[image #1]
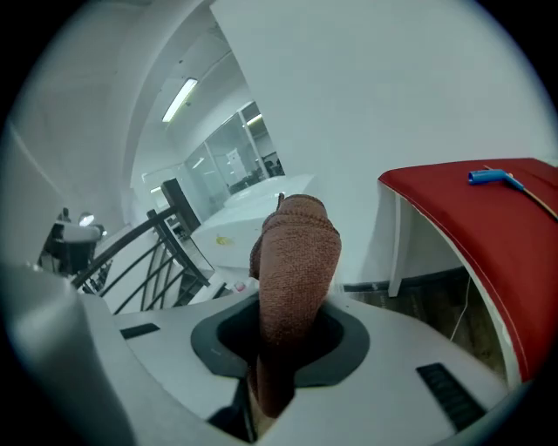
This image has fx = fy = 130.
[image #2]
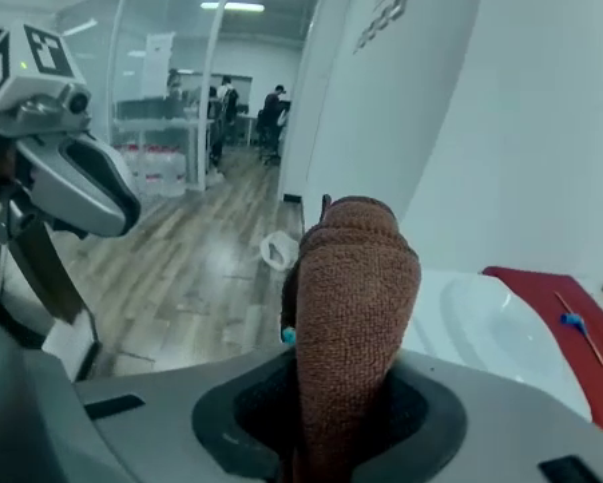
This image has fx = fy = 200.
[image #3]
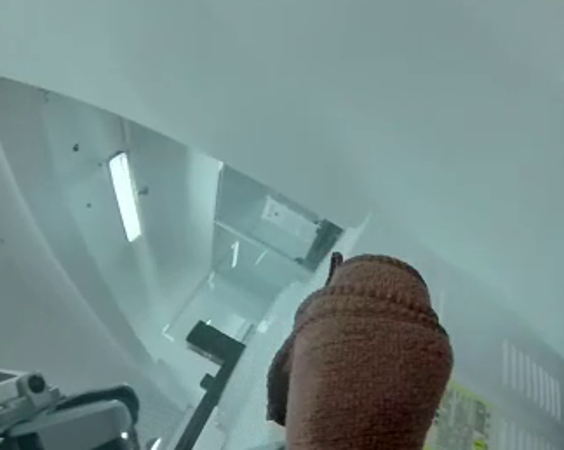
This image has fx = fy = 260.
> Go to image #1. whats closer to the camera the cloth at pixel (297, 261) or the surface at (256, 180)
cloth at pixel (297, 261)
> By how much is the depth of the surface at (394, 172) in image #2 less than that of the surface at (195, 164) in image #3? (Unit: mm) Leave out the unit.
2866
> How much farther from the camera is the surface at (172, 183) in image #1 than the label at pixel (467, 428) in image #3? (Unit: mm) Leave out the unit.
962
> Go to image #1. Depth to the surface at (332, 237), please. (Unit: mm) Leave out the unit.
87
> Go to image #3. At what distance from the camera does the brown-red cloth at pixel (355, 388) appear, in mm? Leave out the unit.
57
